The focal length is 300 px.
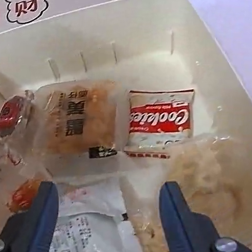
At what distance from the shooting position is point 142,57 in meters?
0.35

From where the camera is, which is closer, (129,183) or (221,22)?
(129,183)

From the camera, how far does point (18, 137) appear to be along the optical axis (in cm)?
26.3

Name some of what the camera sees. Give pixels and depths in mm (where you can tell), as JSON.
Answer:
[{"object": "small orange packet", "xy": [25, 195]}, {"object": "small red snack", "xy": [11, 113], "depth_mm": 270}, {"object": "white printed sachet", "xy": [92, 226], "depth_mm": 204}]

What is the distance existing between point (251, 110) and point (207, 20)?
22.7cm

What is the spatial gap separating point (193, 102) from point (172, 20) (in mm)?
94

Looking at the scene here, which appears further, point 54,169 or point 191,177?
point 54,169

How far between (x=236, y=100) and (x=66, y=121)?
0.15 meters

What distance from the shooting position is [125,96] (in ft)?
0.95

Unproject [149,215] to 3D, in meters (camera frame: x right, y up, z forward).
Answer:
(0.019, -0.073, 0.232)

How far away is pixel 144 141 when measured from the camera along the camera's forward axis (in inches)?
10.93

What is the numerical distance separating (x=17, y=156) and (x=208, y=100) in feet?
0.63

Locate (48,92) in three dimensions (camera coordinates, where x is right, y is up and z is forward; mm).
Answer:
(-79, 34, 293)

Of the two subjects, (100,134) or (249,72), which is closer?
(100,134)

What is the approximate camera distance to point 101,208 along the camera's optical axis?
0.22m

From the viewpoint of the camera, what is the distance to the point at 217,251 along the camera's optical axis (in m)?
0.08

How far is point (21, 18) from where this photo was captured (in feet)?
1.43

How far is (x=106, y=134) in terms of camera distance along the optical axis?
25.3cm
